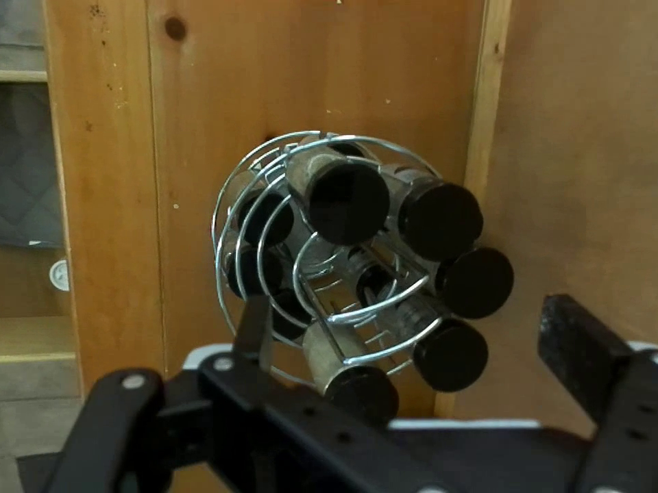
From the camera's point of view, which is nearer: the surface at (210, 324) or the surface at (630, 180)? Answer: The surface at (630, 180).
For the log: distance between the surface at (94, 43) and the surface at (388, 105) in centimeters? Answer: 25.7 cm.
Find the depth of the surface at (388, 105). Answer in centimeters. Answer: 47.3 cm.
